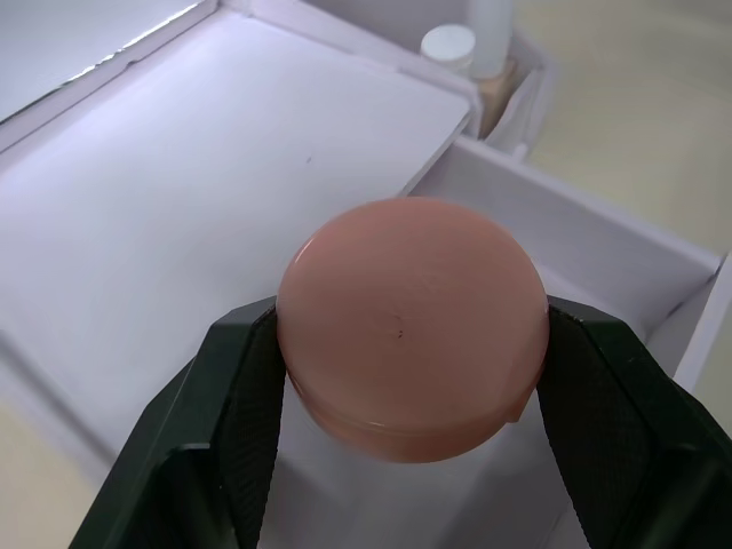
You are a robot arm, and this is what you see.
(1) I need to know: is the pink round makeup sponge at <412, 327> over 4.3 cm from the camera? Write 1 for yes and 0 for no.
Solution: 1
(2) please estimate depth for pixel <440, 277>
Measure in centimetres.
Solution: Pixel <440, 277> sits about 8.3 cm away.
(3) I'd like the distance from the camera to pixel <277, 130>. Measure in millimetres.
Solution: It's roughly 157 mm from the lens.
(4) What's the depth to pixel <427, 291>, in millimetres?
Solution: Around 82 mm.
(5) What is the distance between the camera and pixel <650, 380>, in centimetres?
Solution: The depth is 6.2 cm.
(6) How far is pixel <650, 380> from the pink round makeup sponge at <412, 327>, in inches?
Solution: About 1.4 in.
